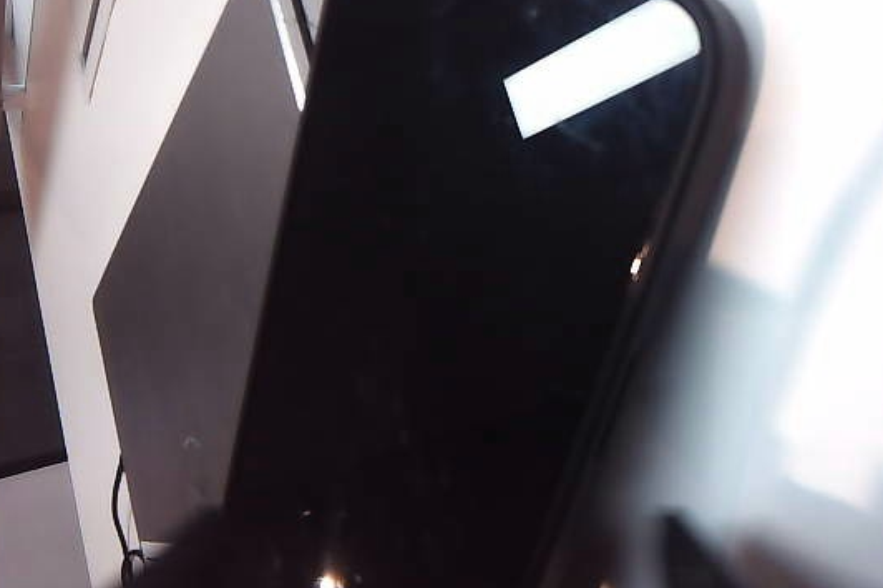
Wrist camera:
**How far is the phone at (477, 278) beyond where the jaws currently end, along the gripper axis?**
Around 4cm forward.

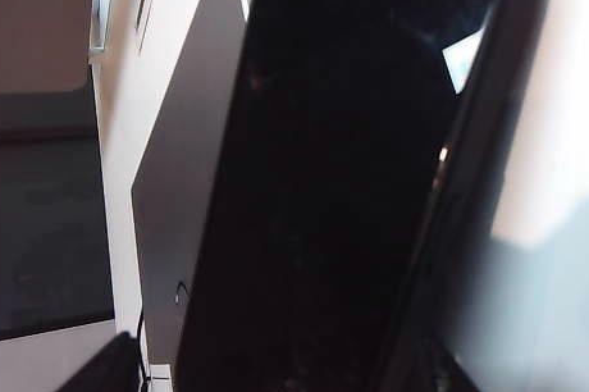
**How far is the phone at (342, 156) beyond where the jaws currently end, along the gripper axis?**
Around 4cm forward.

